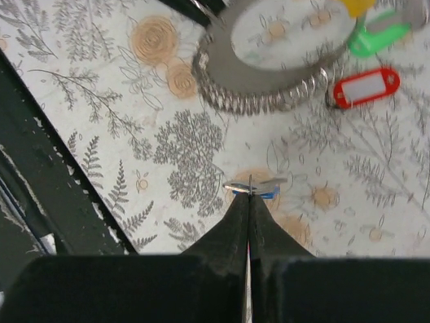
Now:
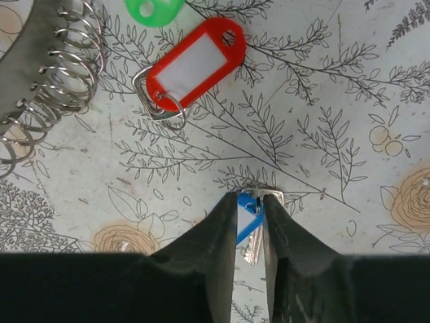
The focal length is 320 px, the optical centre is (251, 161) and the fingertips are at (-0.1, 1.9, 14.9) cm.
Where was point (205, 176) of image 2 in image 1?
[339, 157]
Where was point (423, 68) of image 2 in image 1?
out of view
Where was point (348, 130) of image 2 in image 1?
out of view
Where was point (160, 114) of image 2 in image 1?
[333, 106]
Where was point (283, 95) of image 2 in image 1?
[408, 122]
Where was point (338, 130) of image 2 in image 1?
out of view
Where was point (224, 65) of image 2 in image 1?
[382, 92]
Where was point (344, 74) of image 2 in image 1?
out of view
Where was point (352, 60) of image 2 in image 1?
out of view
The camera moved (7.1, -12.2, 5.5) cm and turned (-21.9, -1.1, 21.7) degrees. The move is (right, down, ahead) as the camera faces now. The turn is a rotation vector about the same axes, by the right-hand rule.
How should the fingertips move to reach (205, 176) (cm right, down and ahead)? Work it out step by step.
In image 1: (339, 157)
Lens distortion: small
Corrected for the turn = (339, 157) rotated by (21.9, 1.1, -21.7) degrees = (322, -9)
Shift in y = -9 - 176 = -185 px
Pixels from centre = -9 - 161 = -170 px
Depth = (focal length * move down - pixels from centre * move ahead) / shift = (320 * (-12.2) - (-170) * 5.5) / (-185) = (-3904 - (-935)) / (-185) = -2969 / (-185) = 16.0 cm
Right of the camera = (x - centre x) * depth / focal length = (205 - 251) * 16.0 / 320 = -2.3 cm
Down from the camera = (y - centre y) * depth / focal length = (176 - 161) * 16.0 / 320 = 0.8 cm
Offset = (right, down, depth) - fingertips = (-2.3, 0.8, 16.0) - (-0.1, 1.9, 14.9) = (-2.2, -1.1, 1.1) cm
Between the fingers? no
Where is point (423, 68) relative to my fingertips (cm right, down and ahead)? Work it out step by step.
In image 1: out of view, so can't triangulate
Estimated depth ~ 13.3 cm
Right of the camera = (x - centre x) * depth / focal length = (423 - 251) * 13.3 / 320 = 7.1 cm
Down from the camera = (y - centre y) * depth / focal length = (68 - 161) * 13.3 / 320 = -3.9 cm
Offset = (right, down, depth) - fingertips = (7.1, -3.9, 13.3) - (-0.1, 1.9, 14.9) = (7.2, -5.8, -1.6) cm
Between the fingers? no
